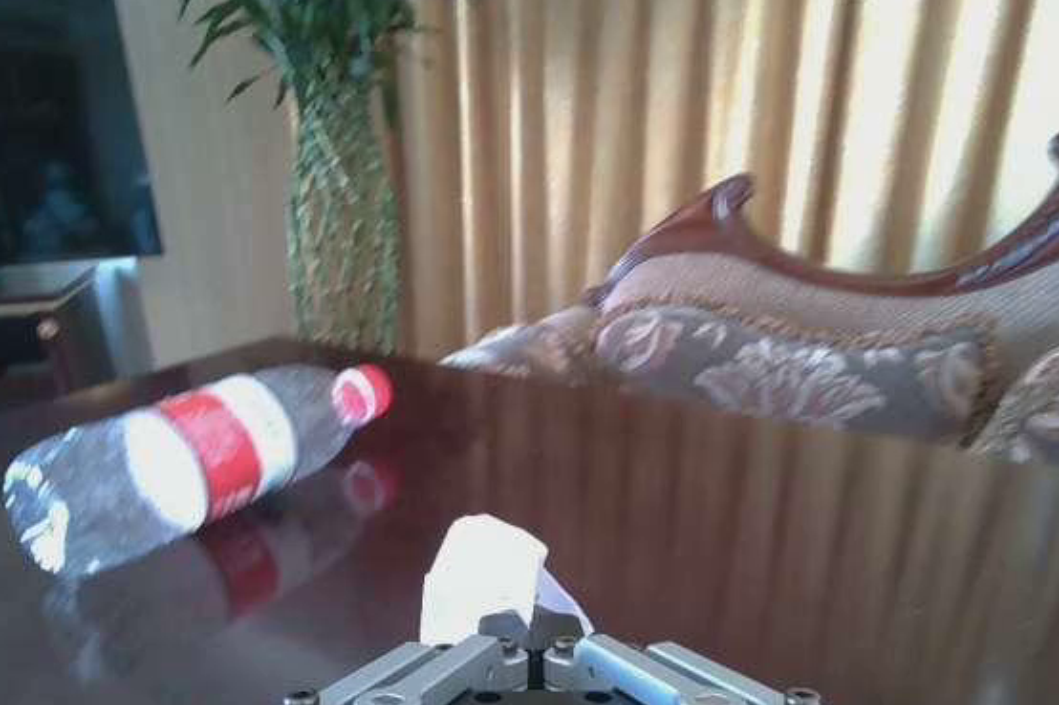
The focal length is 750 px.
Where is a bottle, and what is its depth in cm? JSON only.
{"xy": [111, 488], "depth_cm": 31.5}
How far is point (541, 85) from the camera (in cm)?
225.0
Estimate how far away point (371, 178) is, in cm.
196.6
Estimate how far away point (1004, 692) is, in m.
0.245
